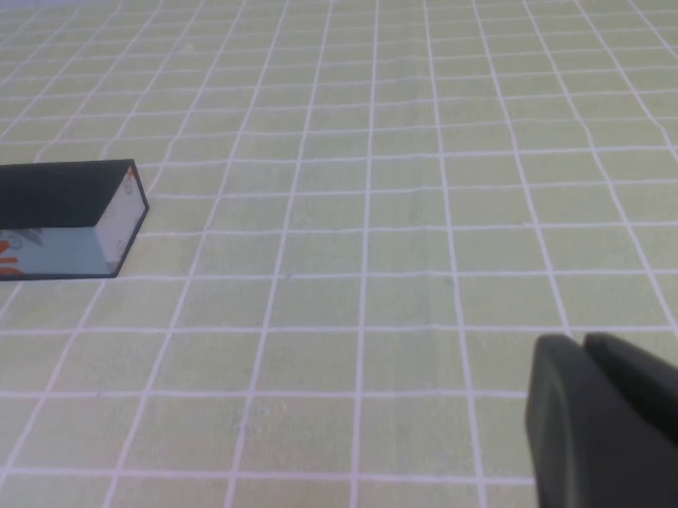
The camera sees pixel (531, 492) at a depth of 10 inches.
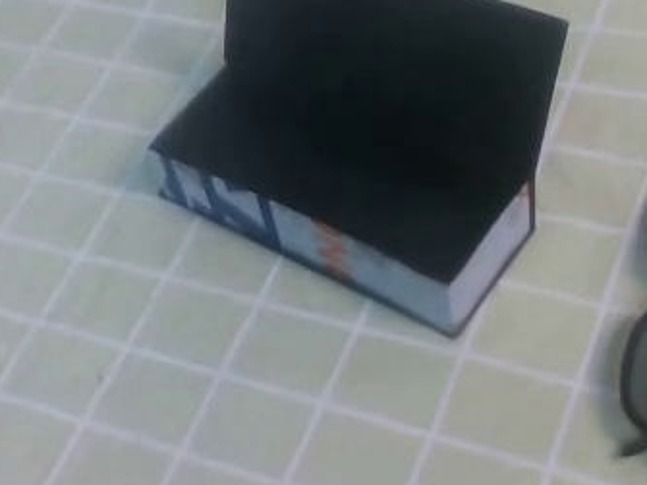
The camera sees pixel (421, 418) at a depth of 19 inches.
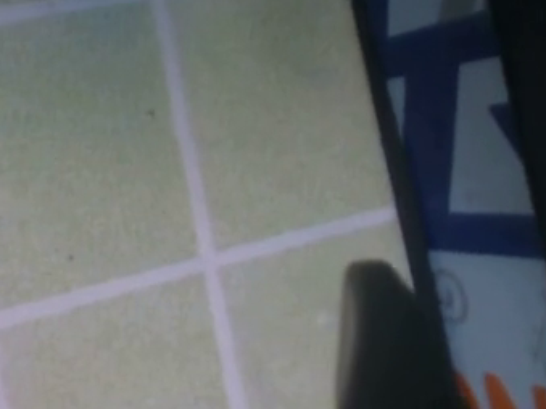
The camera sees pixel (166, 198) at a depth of 7 inches.
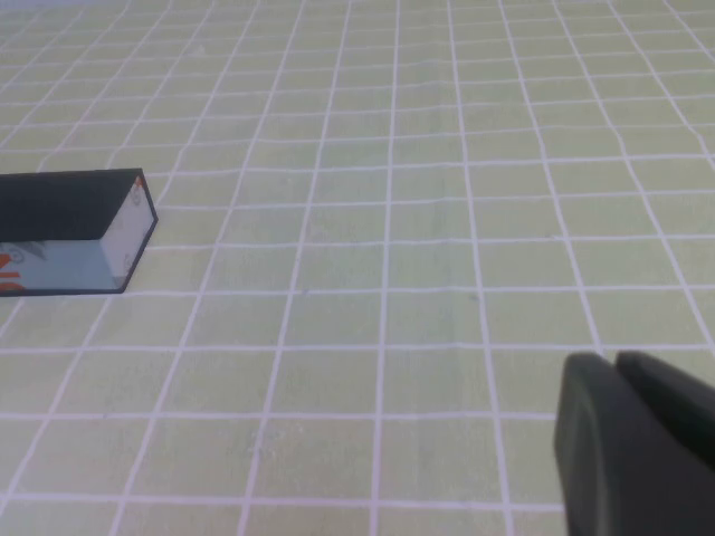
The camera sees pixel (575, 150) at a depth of 18 inches.
